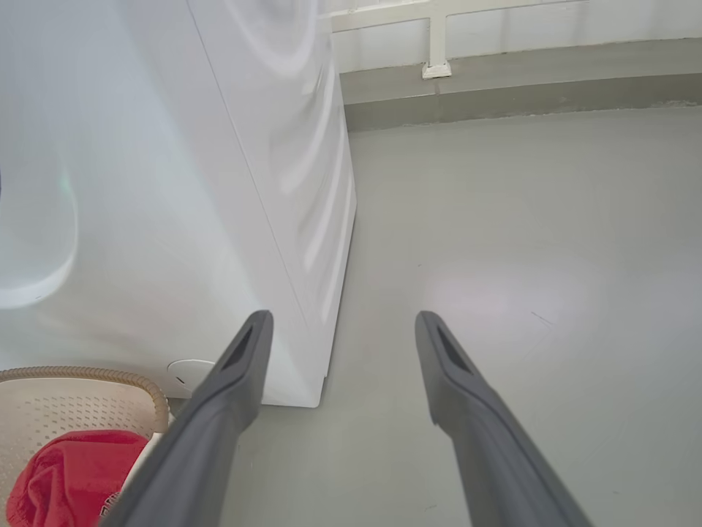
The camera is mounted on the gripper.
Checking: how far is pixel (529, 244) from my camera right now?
593 mm
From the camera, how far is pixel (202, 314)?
295 mm
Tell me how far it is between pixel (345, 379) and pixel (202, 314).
233 mm
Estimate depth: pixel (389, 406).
428 mm
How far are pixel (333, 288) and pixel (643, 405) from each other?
381 mm
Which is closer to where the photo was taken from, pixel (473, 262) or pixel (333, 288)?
Pixel (333, 288)
